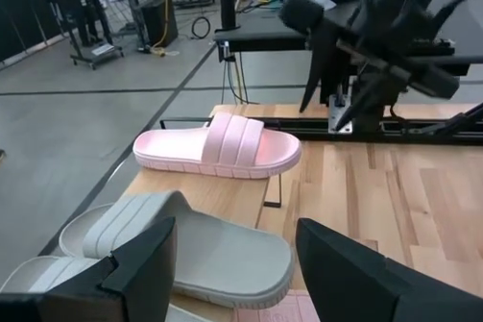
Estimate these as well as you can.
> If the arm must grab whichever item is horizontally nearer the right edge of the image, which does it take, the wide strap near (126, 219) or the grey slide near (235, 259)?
the grey slide
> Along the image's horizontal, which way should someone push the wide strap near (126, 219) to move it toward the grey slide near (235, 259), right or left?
right
